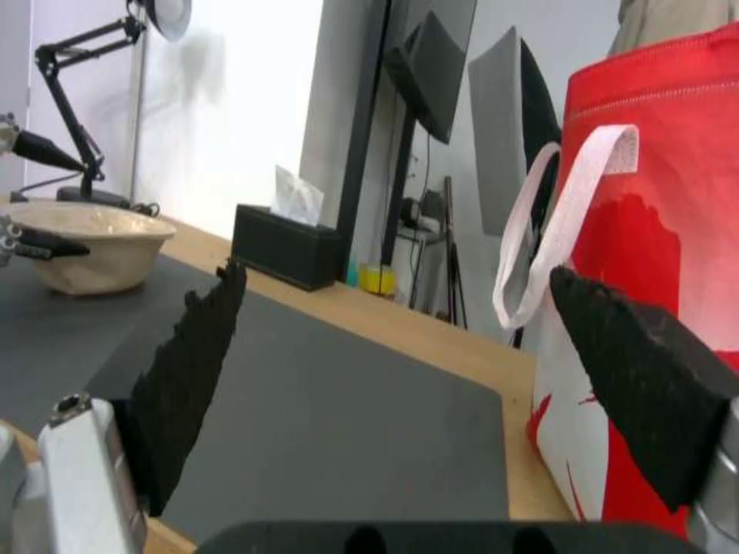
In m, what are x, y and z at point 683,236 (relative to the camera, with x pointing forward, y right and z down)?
(0.204, 0.171, -0.018)

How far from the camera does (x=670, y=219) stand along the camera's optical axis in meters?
0.209

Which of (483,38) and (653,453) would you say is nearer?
(653,453)

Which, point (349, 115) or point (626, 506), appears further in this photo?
point (349, 115)

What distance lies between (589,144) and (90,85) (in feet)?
4.303

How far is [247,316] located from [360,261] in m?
0.717

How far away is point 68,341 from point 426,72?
0.951 m

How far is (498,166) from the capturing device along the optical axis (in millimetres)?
1807

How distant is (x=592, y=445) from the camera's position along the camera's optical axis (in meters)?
0.259

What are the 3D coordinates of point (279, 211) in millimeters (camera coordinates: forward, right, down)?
(814, -200, -112)

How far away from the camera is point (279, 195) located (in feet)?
2.639

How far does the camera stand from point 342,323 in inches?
25.57

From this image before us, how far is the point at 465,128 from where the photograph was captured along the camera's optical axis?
292.4 centimetres

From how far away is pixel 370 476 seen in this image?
13.18 inches

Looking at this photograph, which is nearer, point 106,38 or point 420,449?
point 420,449

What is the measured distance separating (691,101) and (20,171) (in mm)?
1582

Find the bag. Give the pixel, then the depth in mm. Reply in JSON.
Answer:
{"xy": [654, 153], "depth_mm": 215}

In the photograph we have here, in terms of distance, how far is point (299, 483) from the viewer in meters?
0.306
